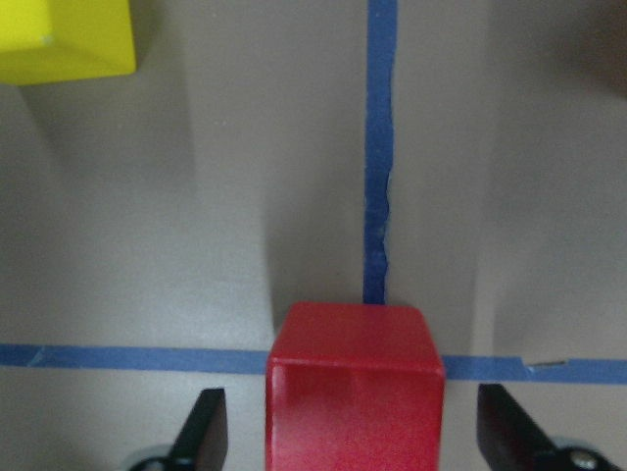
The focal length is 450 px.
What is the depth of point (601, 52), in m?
0.147
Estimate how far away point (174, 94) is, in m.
0.161
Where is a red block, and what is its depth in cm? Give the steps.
Position in the image: (356, 375)
Endpoints: (266, 386), (443, 386)
Size in the image = 443 − 266 = 177 px
Actual size ≈ 4.8 cm
Distance from the camera = focal length × actual size / size in the image = 450 × 4.8 / 177 = 12.2 cm
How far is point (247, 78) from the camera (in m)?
0.158
